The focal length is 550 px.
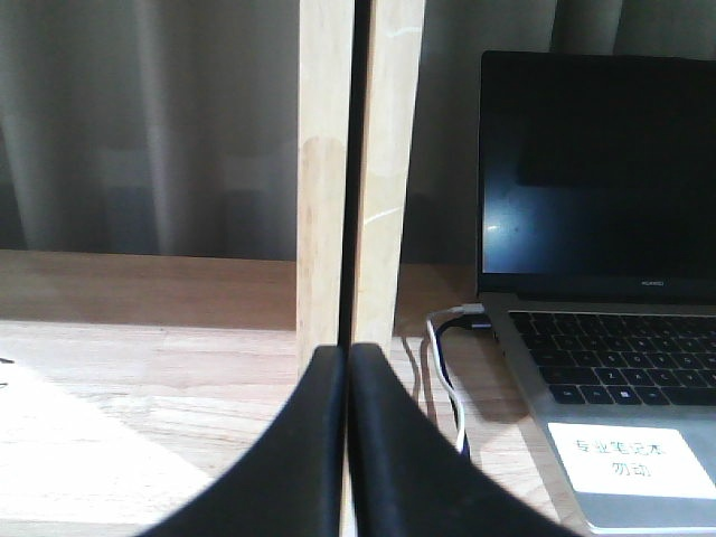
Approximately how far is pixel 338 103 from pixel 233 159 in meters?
0.410

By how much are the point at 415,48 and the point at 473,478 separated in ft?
0.490

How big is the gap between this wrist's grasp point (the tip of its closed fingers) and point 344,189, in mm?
91

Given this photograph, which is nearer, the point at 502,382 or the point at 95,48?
the point at 502,382

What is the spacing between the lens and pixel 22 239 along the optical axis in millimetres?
605

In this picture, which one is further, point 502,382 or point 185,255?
point 185,255

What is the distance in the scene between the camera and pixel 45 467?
0.307m

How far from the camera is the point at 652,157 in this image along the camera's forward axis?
0.469 meters

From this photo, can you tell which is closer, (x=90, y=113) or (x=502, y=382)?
(x=502, y=382)

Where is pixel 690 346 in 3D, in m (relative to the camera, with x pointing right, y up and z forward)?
(0.262, -0.076, 0.418)

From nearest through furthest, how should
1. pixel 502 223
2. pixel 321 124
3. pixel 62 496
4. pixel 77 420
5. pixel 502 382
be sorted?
pixel 321 124, pixel 62 496, pixel 77 420, pixel 502 382, pixel 502 223

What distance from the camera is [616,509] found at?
285 millimetres

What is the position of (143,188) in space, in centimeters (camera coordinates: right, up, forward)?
(-21.2, 6.0, 58.7)

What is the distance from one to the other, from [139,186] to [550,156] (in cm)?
40.9

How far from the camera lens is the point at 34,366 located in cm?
38.7

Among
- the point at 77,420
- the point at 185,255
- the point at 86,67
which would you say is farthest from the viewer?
the point at 185,255

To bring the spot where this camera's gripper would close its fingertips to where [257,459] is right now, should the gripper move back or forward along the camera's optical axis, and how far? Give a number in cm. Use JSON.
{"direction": "back", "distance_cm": 3.9}

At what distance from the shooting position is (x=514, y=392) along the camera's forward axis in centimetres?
37.6

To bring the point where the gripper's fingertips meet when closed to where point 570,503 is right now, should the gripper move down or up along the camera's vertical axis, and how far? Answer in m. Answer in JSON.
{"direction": "down", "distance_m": 0.105}

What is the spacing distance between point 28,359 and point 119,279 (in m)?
0.126

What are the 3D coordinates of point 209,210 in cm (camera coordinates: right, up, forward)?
(-14.4, 3.7, 59.6)

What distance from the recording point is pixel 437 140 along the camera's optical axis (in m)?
0.563

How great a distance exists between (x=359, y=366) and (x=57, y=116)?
0.556m

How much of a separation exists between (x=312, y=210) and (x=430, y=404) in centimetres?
21.4

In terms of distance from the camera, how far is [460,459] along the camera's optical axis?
0.270ft

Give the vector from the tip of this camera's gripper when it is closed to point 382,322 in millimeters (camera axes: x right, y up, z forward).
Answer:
(15, -1, 98)

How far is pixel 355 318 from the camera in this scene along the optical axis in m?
0.205
